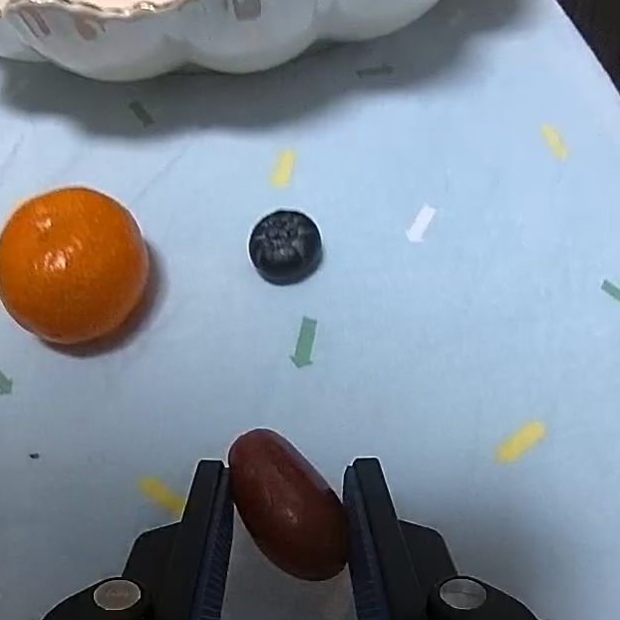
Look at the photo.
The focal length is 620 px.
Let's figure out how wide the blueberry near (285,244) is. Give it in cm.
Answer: 2.0 cm
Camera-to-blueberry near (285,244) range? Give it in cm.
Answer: 17.3 cm
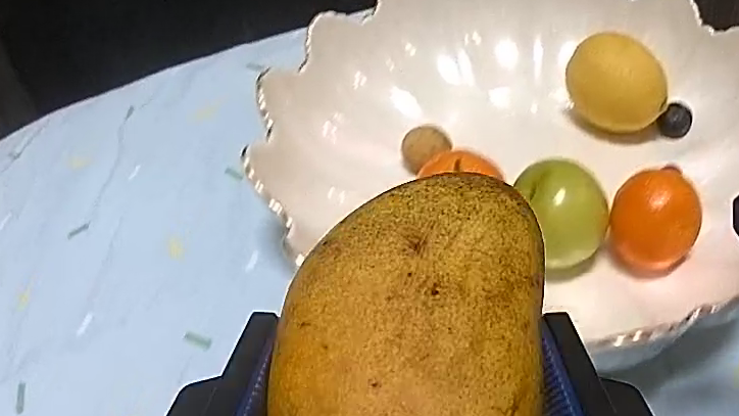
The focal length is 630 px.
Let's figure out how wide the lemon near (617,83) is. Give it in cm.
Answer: 5.8 cm
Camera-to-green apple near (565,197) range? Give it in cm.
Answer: 26.2 cm
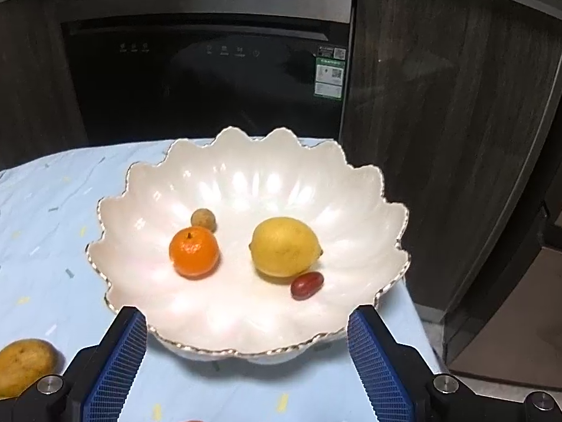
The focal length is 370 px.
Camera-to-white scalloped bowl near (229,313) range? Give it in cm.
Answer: 30.8 cm
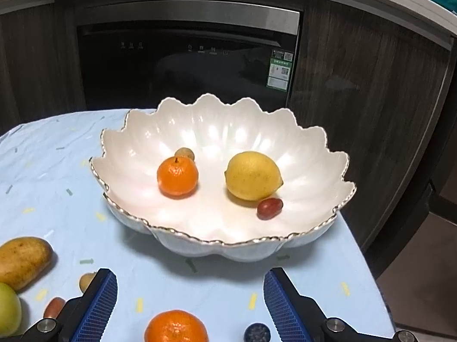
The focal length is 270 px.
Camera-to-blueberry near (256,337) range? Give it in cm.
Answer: 17.8 cm
